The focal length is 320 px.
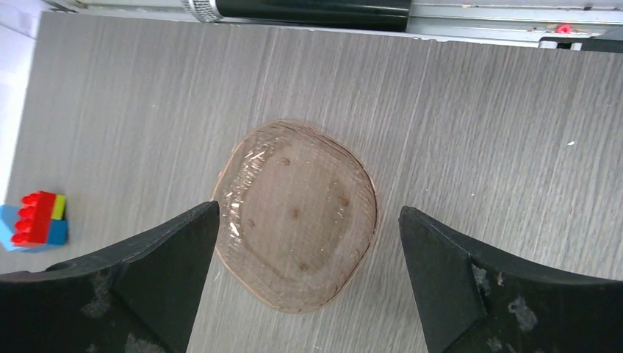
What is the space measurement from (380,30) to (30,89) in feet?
1.663

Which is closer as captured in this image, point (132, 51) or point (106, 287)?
point (106, 287)

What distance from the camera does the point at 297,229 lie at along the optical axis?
27.1 cm

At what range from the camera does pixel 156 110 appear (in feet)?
1.146

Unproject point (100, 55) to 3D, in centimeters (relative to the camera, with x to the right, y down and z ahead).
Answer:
(-26.9, -15.4, 39.6)

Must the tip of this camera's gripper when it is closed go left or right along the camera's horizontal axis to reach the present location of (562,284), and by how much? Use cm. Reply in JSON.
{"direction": "right", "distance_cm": 4.6}

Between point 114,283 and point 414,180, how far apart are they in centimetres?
20.3

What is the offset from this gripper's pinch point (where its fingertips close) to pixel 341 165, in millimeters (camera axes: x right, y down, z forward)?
(26, -26, 108)

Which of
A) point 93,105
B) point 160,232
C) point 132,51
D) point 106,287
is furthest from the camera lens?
point 93,105

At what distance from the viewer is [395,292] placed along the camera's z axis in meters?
0.235

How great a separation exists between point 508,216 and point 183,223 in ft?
0.656

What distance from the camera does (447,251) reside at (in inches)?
3.84

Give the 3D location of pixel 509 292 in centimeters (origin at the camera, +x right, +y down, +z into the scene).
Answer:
(4.2, 2.5, 6.7)

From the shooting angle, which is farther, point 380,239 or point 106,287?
point 380,239

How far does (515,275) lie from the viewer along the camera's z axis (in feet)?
0.227

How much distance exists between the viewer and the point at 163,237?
0.325ft

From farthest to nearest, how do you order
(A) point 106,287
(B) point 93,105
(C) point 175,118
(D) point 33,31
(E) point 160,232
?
(D) point 33,31
(B) point 93,105
(C) point 175,118
(E) point 160,232
(A) point 106,287

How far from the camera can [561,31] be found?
0.231 m

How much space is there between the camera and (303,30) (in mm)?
279

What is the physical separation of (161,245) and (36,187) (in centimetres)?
48.6

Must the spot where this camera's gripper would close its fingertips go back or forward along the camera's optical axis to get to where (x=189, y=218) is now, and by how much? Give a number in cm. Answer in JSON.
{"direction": "back", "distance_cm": 3.0}

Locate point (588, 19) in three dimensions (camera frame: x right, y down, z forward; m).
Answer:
(0.193, -0.111, 0.221)

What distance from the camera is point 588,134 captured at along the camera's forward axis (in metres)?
0.193

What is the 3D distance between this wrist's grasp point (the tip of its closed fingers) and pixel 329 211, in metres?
0.112

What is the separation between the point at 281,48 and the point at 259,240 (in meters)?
0.174

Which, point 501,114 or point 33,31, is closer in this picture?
point 501,114

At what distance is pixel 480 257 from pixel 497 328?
1.9 centimetres
